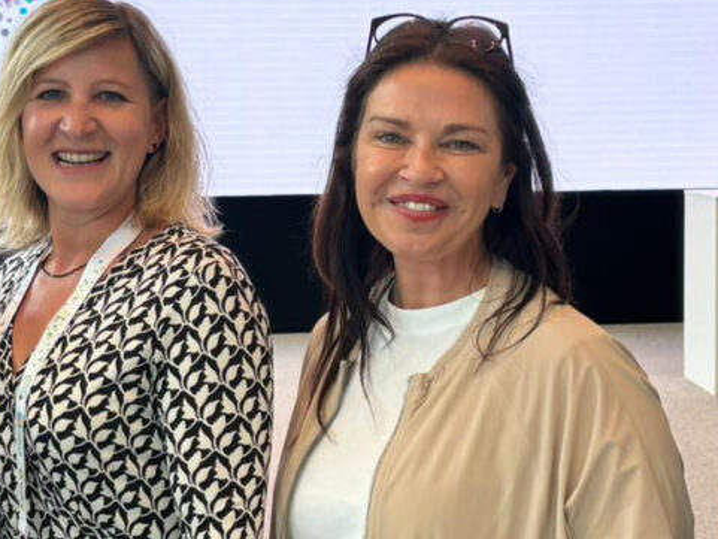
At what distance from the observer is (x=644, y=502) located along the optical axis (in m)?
1.55

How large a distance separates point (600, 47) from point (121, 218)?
7.82 metres

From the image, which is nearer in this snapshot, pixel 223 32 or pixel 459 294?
pixel 459 294

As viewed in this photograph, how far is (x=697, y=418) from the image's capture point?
7.01 metres

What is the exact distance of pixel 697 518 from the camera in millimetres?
5367

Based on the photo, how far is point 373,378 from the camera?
1.74 m

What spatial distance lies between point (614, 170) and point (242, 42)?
2.60 m

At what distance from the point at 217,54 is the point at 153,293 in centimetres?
747

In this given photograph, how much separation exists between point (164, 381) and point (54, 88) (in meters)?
0.42

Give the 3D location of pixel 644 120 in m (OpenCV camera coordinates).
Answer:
(1.89, -0.99, 9.40)

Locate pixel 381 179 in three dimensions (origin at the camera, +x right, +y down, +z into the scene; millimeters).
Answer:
(27, -108, 1706)

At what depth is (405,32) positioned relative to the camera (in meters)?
1.76

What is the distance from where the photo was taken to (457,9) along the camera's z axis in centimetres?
907

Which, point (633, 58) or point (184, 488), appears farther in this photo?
point (633, 58)

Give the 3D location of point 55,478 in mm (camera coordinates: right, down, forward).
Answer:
(-346, 238, 1614)

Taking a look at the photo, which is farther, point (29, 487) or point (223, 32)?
point (223, 32)

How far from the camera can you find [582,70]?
9280 millimetres

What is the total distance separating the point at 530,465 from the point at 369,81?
1.73ft

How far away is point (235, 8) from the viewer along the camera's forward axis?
8932mm

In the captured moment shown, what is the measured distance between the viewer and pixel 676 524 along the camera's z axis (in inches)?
62.9

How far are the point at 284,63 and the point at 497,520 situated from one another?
301 inches
